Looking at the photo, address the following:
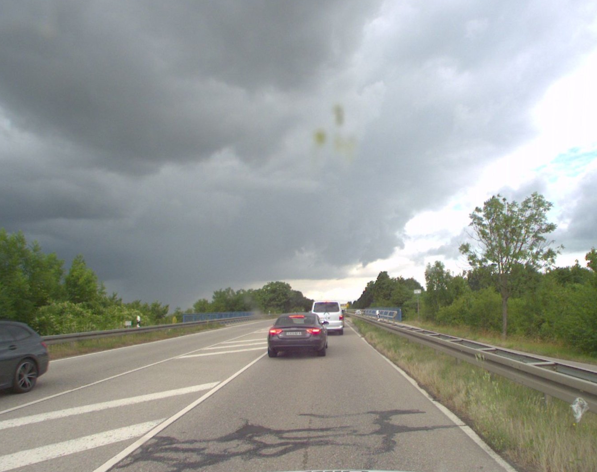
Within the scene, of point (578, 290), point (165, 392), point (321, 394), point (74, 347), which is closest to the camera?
point (321, 394)

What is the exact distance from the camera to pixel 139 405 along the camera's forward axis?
6898mm

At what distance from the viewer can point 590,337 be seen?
35.5 feet

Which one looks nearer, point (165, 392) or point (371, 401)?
point (371, 401)

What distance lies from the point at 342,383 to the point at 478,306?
1640cm

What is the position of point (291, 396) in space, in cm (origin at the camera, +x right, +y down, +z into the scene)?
(-12, 274, 719)

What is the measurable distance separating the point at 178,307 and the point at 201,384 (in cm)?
5860

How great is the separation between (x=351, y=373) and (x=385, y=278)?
6539cm

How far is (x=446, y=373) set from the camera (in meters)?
7.80

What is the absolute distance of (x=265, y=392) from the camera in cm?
767

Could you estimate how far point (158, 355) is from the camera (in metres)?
15.2

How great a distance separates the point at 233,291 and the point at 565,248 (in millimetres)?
54733

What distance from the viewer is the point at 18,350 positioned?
839 centimetres

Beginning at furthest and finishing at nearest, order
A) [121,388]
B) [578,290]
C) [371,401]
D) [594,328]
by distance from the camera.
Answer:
[578,290] → [594,328] → [121,388] → [371,401]

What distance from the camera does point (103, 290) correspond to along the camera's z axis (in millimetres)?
30010

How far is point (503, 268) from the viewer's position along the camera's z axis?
1765 cm

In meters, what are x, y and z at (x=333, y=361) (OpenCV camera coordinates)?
(1.02, 3.53, 11.99)

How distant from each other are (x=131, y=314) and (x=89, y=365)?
48.3ft

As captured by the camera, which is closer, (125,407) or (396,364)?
(125,407)

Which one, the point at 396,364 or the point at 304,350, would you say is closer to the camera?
the point at 396,364

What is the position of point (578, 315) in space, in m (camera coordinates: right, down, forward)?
(7.78, 2.15, 11.32)

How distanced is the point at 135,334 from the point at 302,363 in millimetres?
13505

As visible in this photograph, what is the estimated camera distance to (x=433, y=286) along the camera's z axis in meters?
32.1
